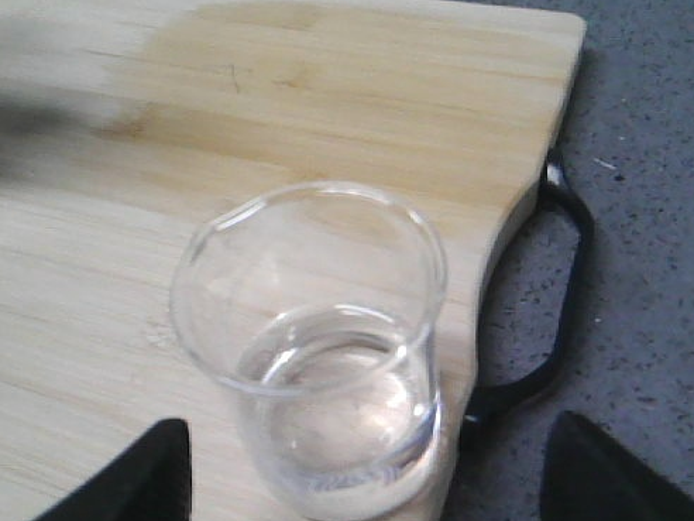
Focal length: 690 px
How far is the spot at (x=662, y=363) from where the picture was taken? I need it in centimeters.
Approximately 19.1 cm
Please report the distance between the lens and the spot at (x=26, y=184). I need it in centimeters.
Approximately 24.7 cm
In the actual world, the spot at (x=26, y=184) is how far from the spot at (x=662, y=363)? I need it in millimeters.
Approximately 214 mm
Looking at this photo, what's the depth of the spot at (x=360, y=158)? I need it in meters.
Approximately 0.235 m
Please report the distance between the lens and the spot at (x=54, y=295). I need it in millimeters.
Approximately 209 mm
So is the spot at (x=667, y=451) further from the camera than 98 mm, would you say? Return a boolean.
True
